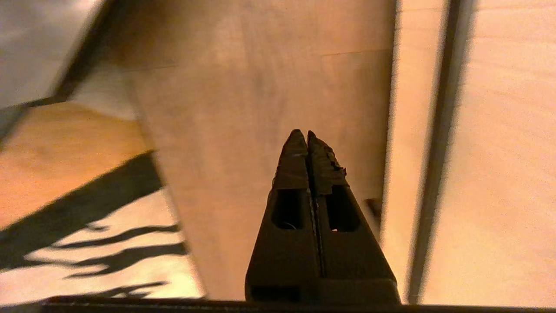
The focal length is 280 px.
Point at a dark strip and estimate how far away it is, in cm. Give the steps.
Pixel: (85, 205)
Endpoints: (66, 194), (84, 227)
Span in the image = √((84 - 66)² + (227 - 194)²) = 38 px
Real span ≈ 8.2 cm
Distance from the camera = focal length × real span / span in the image = 280 × 8.2 / 38 = 60.4 cm
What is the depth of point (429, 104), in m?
0.344
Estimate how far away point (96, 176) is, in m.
0.558
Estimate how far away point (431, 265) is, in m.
0.362
